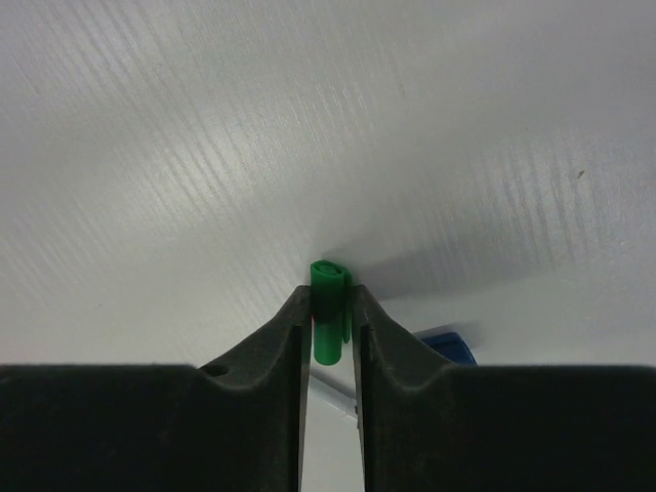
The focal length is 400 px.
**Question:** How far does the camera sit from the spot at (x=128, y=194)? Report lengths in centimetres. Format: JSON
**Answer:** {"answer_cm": 14.3}

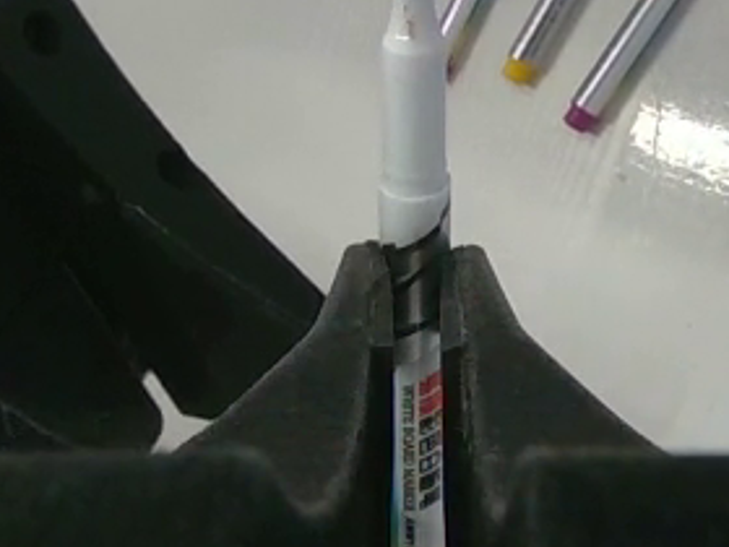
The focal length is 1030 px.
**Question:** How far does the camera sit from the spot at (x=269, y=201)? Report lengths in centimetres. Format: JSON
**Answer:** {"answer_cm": 43.0}

